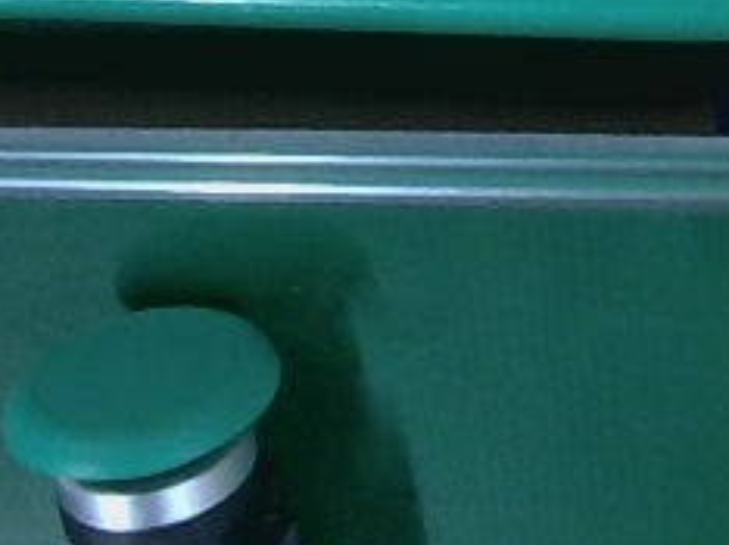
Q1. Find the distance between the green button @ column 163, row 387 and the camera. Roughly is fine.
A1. 22 centimeters

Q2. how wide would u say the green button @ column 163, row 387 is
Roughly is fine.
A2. 4 centimeters

